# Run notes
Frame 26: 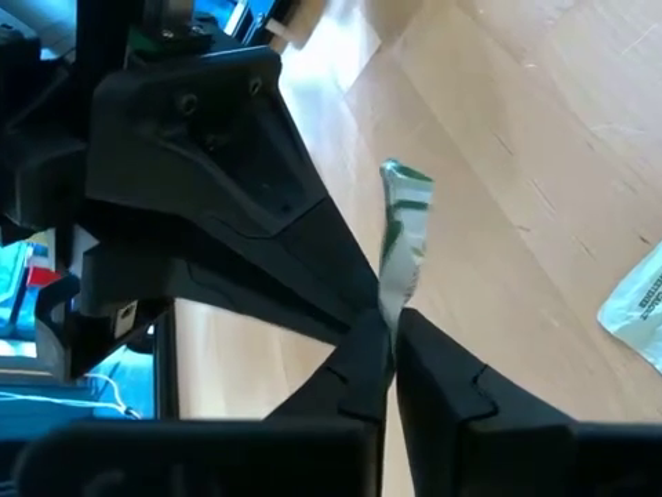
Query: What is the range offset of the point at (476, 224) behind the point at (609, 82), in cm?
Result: About 3.7 centimetres.
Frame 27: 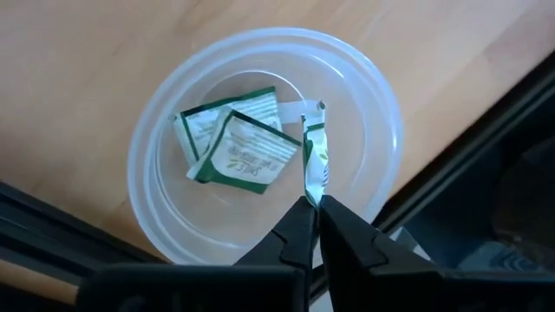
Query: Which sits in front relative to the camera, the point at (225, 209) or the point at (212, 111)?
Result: The point at (212, 111).
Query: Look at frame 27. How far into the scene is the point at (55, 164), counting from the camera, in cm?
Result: About 13.2 centimetres.
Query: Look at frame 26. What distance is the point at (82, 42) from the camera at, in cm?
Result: About 10.3 centimetres.
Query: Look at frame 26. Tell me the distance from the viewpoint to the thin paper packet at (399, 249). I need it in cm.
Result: About 10.4 centimetres.
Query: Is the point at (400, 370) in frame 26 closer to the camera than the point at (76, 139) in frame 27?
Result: Yep.
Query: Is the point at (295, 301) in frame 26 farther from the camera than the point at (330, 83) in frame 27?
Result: Nope.
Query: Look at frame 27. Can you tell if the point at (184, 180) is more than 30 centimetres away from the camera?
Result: Nope.
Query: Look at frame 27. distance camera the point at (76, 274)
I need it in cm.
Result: About 13.2 centimetres.
